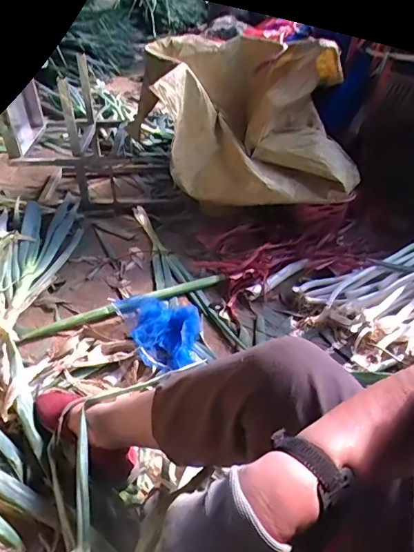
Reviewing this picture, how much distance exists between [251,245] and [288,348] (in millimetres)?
945

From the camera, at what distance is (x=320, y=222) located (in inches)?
51.25

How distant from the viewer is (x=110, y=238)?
1.385 m

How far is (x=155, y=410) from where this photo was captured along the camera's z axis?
0.681m

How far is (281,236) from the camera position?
1.440 m

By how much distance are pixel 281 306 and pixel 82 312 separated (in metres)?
0.533

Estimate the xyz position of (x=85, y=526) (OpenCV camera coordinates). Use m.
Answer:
(-0.180, 0.370, 0.640)

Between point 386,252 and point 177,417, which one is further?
point 386,252

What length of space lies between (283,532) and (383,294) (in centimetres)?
99.2

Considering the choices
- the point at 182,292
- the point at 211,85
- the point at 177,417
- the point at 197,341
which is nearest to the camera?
the point at 177,417

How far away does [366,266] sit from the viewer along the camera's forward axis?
126.9 cm

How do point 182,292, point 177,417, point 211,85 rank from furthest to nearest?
point 211,85 > point 182,292 > point 177,417

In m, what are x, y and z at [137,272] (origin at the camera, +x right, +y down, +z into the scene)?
(-0.208, -0.009, 1.299)

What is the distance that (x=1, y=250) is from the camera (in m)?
1.126

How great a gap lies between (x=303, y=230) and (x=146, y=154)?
82.3 cm

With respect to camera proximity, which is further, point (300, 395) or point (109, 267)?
point (109, 267)

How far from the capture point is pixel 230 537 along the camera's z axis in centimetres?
32.2

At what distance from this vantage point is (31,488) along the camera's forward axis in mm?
761

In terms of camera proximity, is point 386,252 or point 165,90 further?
point 386,252

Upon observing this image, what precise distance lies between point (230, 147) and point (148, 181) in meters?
0.511

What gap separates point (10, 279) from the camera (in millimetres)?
1085

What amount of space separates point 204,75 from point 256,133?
23.3 centimetres

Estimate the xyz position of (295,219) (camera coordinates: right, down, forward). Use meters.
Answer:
(0.273, -0.173, 1.337)
